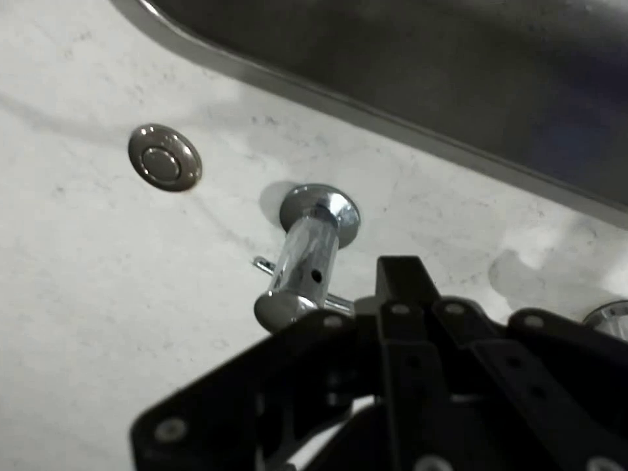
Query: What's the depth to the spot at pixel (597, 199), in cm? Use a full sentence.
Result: The camera is separated from the spot at pixel (597, 199) by 27.4 cm.
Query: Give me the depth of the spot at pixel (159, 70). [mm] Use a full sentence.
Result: The camera is separated from the spot at pixel (159, 70) by 254 mm.
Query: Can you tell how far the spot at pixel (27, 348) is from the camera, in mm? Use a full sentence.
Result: The range from the camera to the spot at pixel (27, 348) is 491 mm.
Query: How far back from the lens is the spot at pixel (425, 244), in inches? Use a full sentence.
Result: The range from the camera to the spot at pixel (425, 244) is 11.6 in.
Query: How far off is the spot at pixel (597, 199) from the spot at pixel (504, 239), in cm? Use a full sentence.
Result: The estimated distance from the spot at pixel (597, 199) to the spot at pixel (504, 239) is 5.6 cm.
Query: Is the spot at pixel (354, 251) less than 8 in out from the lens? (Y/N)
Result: N
